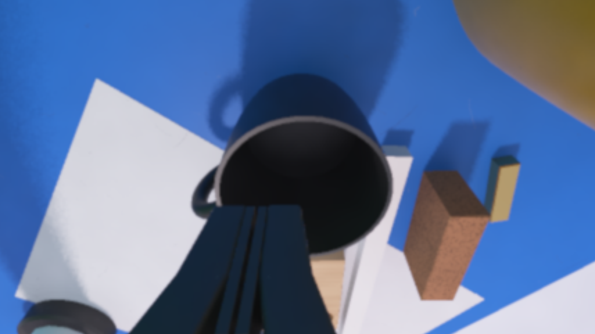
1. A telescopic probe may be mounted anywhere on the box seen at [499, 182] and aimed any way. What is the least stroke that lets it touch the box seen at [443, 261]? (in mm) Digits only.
23
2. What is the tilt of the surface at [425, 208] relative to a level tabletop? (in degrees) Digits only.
90
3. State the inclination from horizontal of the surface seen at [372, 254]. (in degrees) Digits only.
0
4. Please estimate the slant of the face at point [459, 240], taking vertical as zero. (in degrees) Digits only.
90
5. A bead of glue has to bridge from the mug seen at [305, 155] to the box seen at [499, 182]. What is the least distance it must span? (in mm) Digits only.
98
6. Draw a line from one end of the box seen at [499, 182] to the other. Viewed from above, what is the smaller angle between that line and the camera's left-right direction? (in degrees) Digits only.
78
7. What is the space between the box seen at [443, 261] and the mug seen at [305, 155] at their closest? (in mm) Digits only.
53
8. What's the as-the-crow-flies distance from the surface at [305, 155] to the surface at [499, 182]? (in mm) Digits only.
140
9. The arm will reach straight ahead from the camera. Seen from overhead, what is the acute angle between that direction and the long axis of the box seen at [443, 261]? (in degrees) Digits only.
0
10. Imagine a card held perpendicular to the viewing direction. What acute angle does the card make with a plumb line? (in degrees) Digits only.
57
